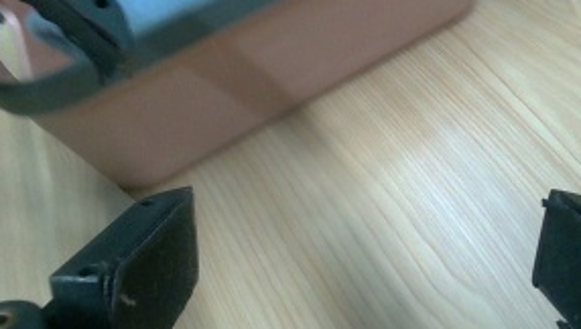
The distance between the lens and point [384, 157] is 22 centimeters.
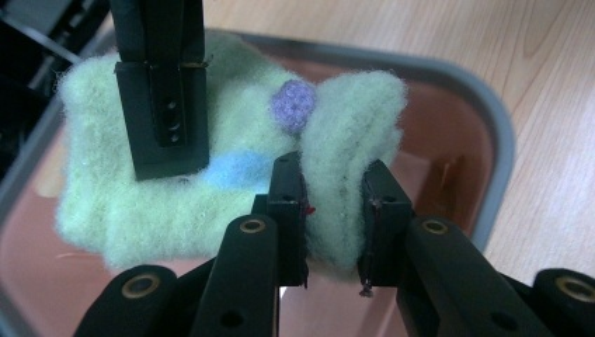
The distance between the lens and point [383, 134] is 9 centimeters.
